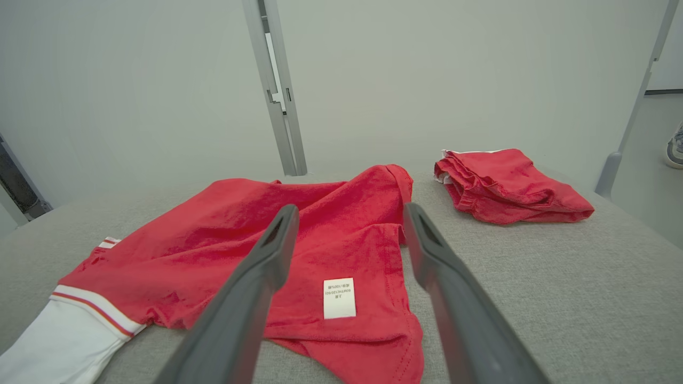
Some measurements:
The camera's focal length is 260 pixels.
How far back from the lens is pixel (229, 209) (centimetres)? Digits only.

28.9

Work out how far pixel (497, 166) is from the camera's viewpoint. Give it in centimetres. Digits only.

37.9

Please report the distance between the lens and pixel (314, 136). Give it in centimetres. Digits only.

79.0

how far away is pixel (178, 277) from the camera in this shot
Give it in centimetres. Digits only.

25.3

